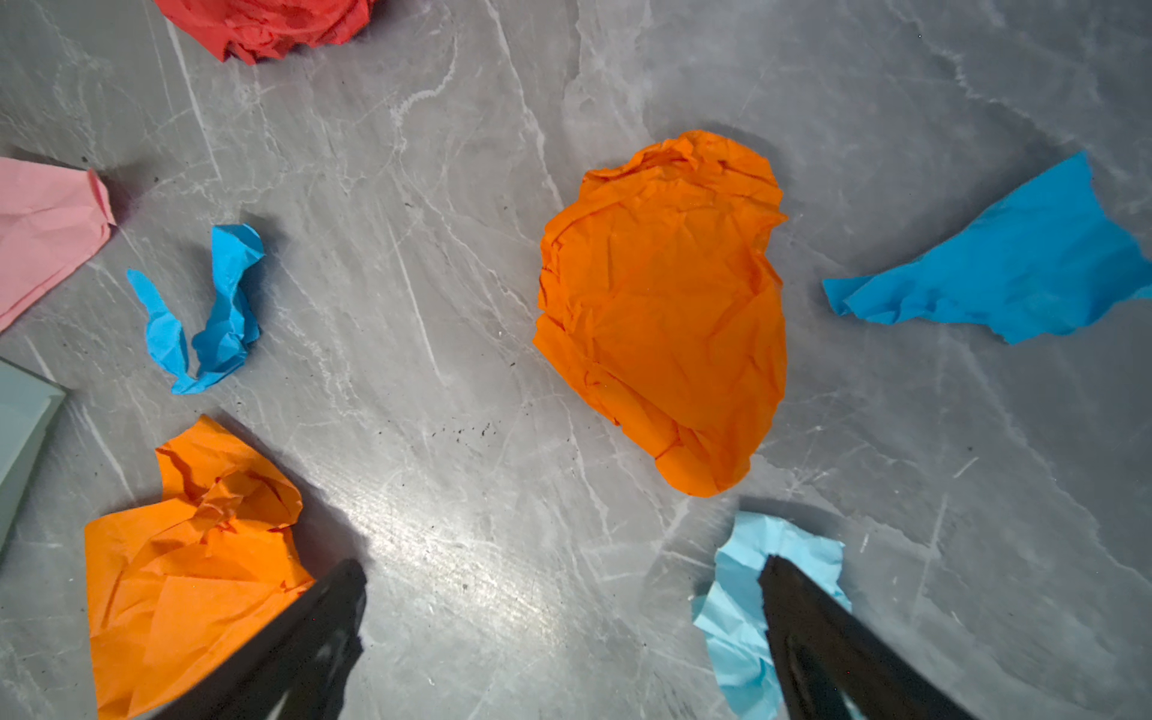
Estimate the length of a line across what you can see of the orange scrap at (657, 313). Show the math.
Real size ~ 8.1 cm
Opposite edges: (544, 313), (782, 314)
Size in the image = sqrt((782 - 544)**2 + (314 - 313)**2) = 238 px
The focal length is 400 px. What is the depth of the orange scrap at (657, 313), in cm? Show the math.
Depth = focal length * real size / size in the image = 400 * 8.1 / 238 = 13.6 cm
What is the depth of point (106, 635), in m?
0.17
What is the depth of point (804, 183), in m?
0.16
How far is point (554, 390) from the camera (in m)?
0.17
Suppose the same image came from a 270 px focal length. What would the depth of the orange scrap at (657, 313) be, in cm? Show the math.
Depth = focal length * real size / size in the image = 270 * 8.1 / 238 = 9.2 cm
